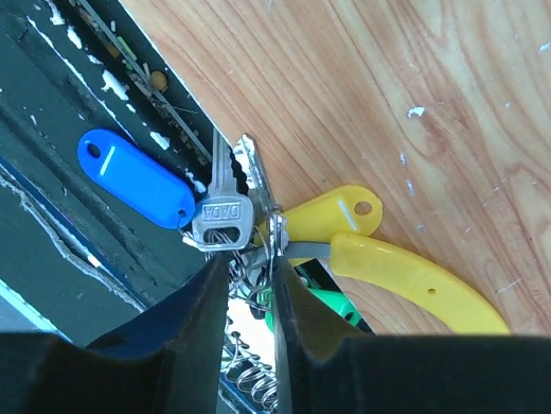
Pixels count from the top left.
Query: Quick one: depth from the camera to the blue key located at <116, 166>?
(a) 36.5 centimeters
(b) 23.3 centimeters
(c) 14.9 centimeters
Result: c
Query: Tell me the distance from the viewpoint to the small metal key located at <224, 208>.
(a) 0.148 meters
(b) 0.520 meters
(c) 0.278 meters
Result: a
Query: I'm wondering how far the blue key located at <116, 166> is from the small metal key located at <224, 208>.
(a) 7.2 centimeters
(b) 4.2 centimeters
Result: b
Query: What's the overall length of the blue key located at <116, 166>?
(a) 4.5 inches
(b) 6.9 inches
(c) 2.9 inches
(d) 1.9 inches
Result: d
